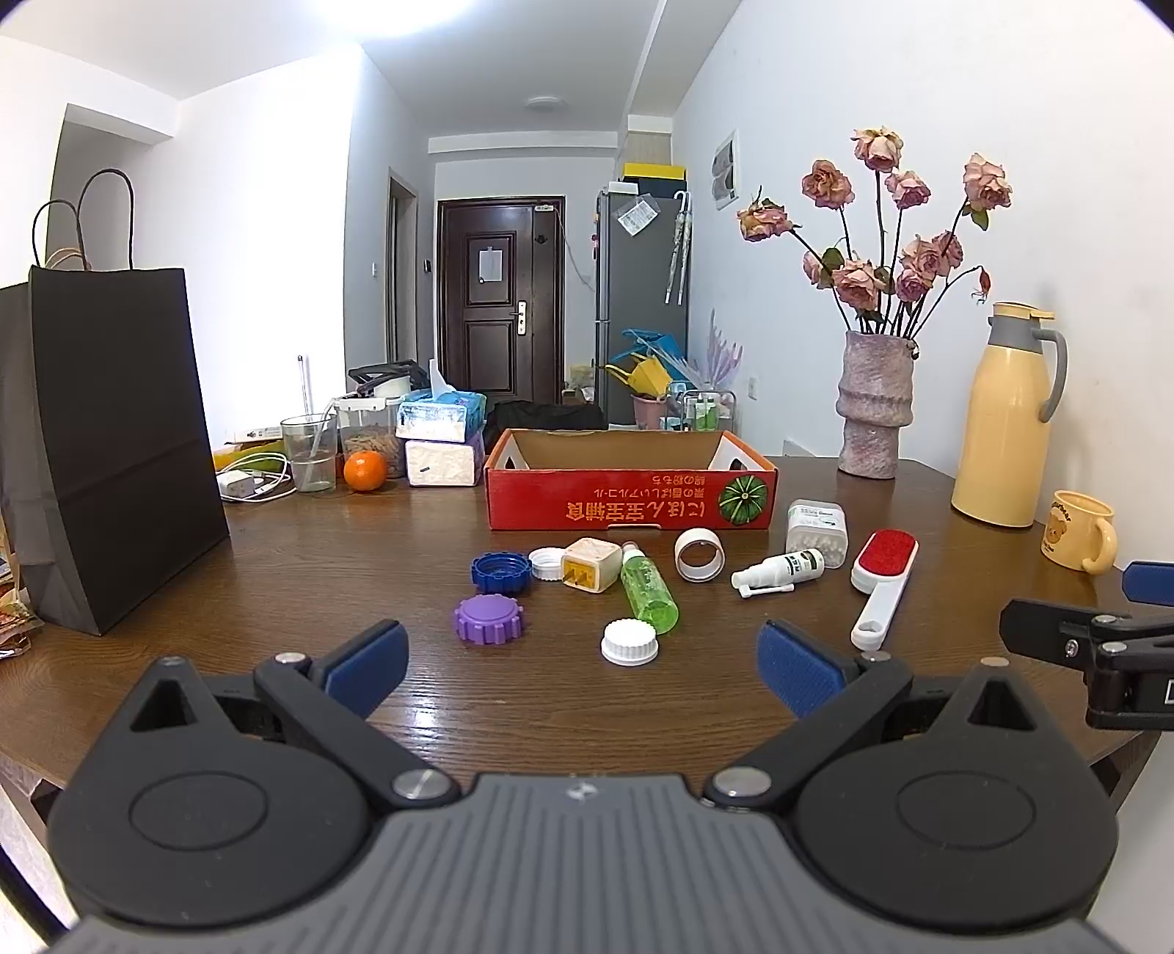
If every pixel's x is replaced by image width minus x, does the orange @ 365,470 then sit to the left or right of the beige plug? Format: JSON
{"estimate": "right"}
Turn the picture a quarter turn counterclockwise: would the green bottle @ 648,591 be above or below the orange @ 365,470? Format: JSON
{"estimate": "above"}
